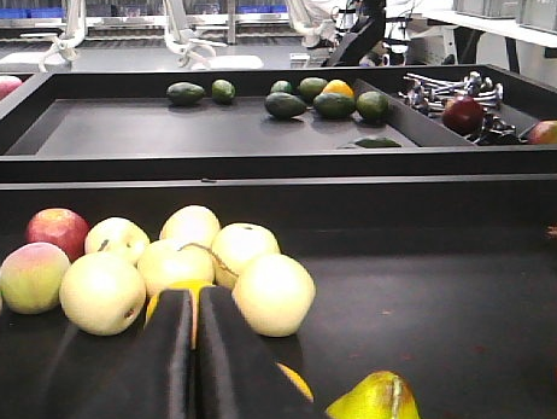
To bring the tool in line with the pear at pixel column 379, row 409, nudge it right.
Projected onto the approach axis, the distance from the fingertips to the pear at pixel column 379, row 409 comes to 216 mm.
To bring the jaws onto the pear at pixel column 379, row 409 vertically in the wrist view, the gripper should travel 213 mm down.
